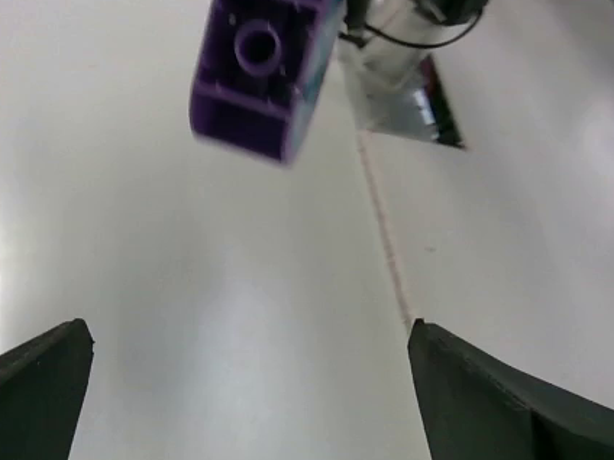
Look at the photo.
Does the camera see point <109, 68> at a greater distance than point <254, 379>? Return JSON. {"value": true}
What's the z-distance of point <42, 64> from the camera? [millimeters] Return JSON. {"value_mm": 408}
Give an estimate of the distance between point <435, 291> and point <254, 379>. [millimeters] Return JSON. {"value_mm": 181}
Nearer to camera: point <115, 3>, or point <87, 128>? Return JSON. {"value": "point <87, 128>"}
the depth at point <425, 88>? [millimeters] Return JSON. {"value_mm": 607}
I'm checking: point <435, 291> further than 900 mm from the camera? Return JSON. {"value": false}
